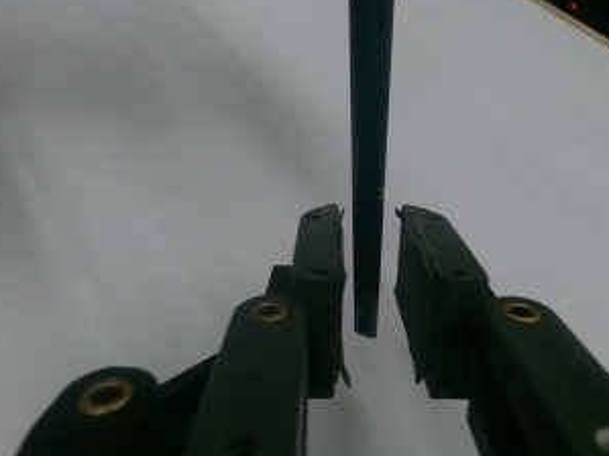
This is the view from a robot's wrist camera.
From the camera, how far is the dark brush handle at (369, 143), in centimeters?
7.5 centimeters.
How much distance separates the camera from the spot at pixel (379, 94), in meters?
Its depth is about 0.072 meters.
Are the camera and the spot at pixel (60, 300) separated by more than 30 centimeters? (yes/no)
no
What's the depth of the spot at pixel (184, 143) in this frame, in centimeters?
It's roughly 16.9 centimeters from the lens.
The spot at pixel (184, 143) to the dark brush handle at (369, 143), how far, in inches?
My estimate is 4.4 inches.
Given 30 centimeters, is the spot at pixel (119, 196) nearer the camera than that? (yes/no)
yes
